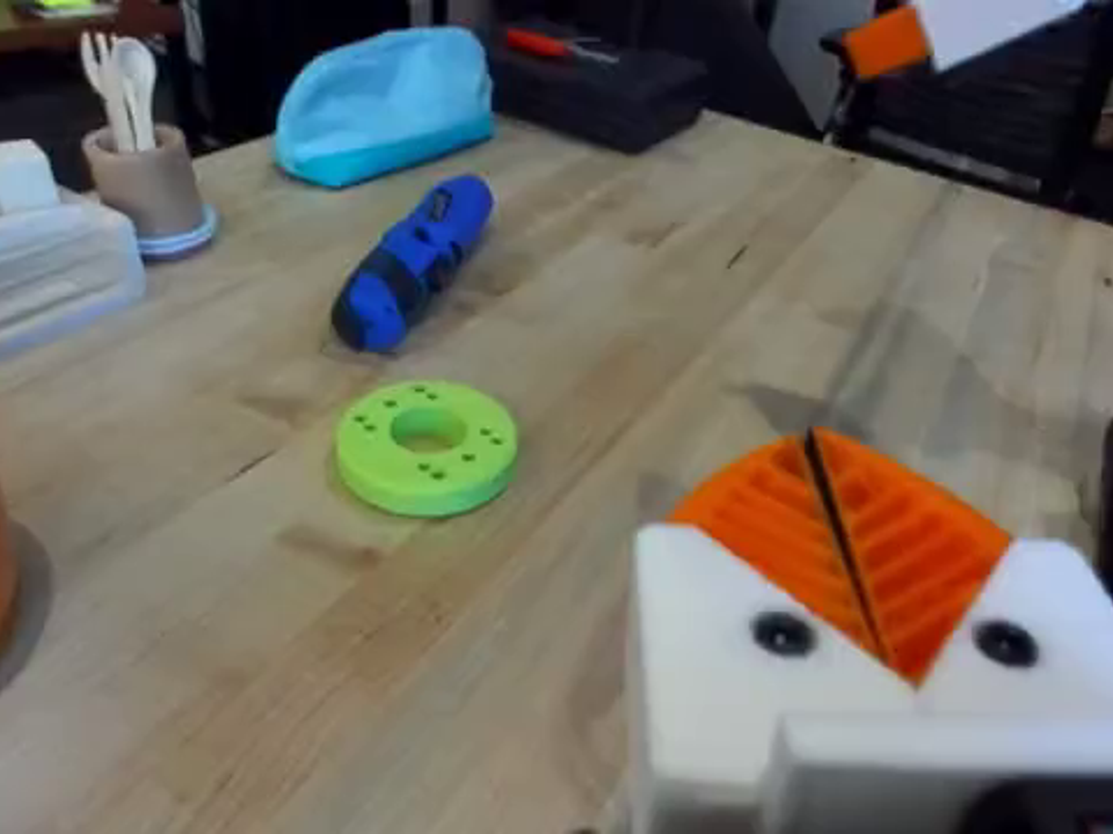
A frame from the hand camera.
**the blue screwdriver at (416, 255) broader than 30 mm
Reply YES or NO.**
YES.

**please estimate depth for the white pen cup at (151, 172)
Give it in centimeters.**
52.5 cm.

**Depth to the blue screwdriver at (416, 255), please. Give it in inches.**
20.7 in.

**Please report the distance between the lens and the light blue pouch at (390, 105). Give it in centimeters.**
69.5 cm.

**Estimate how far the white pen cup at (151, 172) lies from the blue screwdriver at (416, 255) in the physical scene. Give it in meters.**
0.173 m.

